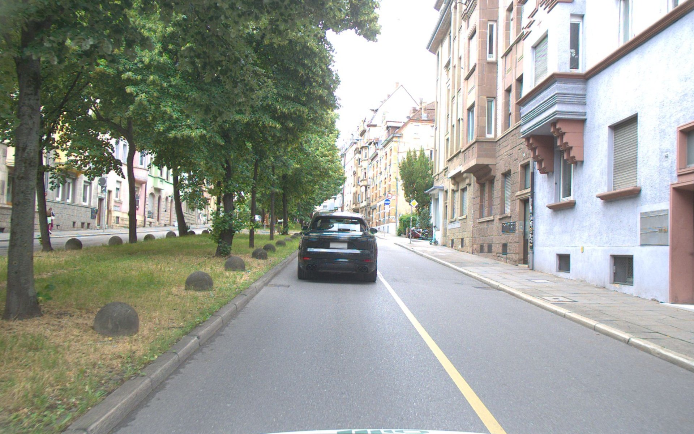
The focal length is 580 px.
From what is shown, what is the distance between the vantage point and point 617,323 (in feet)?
30.7

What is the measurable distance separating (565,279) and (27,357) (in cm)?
1430

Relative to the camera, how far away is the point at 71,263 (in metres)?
13.3

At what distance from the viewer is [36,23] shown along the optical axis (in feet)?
18.8

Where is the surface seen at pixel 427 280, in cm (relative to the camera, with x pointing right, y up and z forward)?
(205, -175, 1603)

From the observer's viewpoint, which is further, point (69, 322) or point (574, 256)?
point (574, 256)

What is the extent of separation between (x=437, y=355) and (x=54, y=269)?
29.8 feet

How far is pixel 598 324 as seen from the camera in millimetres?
9402

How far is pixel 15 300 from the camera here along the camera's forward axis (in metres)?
7.94

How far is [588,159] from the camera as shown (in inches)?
627

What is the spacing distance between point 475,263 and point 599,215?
7.57 meters

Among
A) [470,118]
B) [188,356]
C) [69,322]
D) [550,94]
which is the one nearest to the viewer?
[188,356]

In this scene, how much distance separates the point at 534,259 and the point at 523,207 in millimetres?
2535

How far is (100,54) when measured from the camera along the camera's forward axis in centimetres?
644

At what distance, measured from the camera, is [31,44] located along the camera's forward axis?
5916 mm

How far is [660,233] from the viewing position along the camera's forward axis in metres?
12.2

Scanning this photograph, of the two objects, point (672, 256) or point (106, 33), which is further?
point (672, 256)

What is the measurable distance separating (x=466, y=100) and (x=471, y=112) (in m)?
0.66

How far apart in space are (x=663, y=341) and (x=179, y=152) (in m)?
14.8

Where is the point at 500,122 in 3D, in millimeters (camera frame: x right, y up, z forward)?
(6263, 3670, 24767)

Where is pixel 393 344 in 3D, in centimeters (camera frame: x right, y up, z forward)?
(51, -156, 730)

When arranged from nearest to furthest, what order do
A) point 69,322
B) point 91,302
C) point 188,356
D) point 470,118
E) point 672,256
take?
point 188,356
point 69,322
point 91,302
point 672,256
point 470,118
